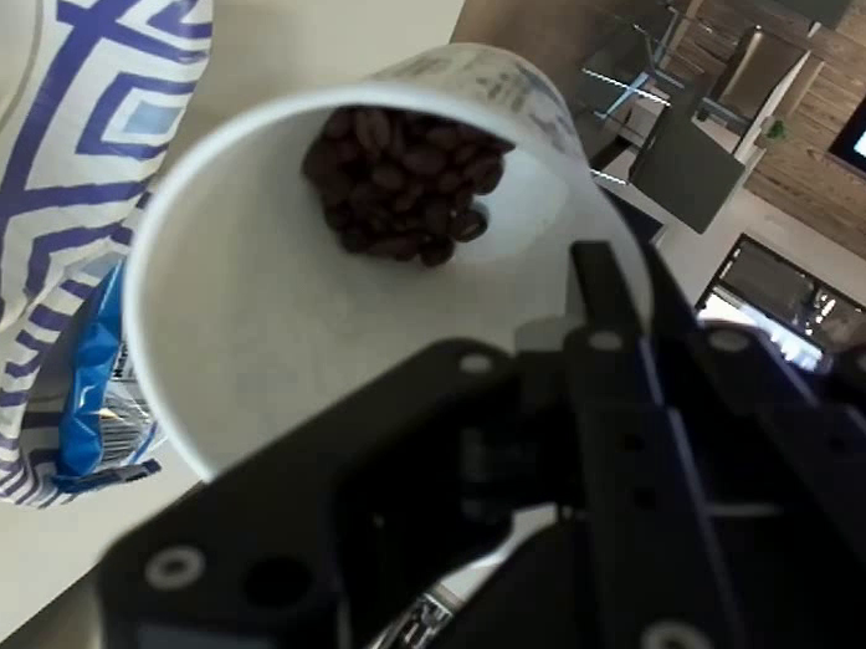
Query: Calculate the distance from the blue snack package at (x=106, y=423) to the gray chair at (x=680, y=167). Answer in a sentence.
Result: As the crow flies, the blue snack package at (x=106, y=423) to the gray chair at (x=680, y=167) is 323.3 centimeters.
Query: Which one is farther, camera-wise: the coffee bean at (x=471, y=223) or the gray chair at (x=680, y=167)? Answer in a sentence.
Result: In terms of distance to the camera, between the coffee bean at (x=471, y=223) and the gray chair at (x=680, y=167) the larger belongs to the gray chair.
